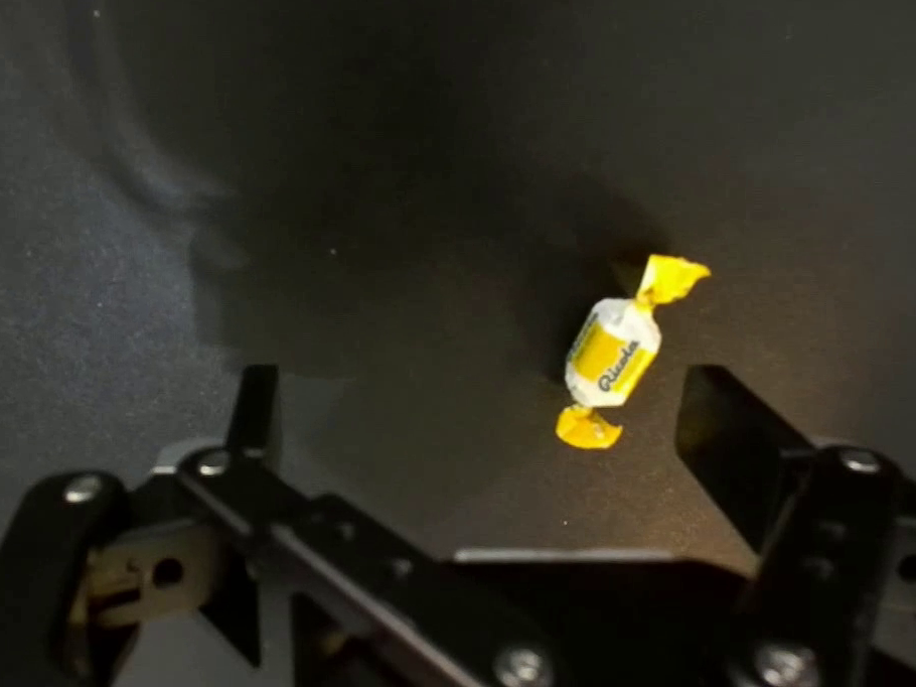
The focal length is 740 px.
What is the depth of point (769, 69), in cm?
16.4
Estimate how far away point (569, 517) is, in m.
0.21
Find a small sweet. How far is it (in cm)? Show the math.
Location: (618, 342)
Edge pixels: (566, 442), (670, 257)
Size in the image = √((670 − 566)² + (442 − 257)²) = 212 px
Real size ≈ 5.2 cm
Distance = focal length × real size ÷ size in the image = 740 × 5.2 ÷ 212 = 18.2 cm
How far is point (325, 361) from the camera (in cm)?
19.6
